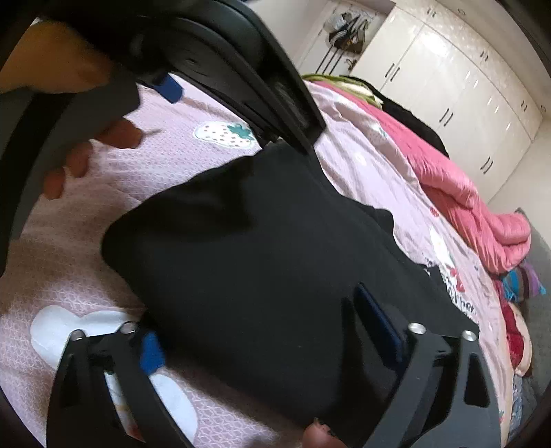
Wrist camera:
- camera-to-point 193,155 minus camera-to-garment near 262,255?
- 0.056 meters
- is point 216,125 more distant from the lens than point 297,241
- Yes
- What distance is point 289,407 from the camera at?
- 0.075 meters
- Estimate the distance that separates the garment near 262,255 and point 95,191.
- 0.120 meters
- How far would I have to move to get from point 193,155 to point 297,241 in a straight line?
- 0.117 meters
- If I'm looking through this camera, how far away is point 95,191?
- 0.102 meters
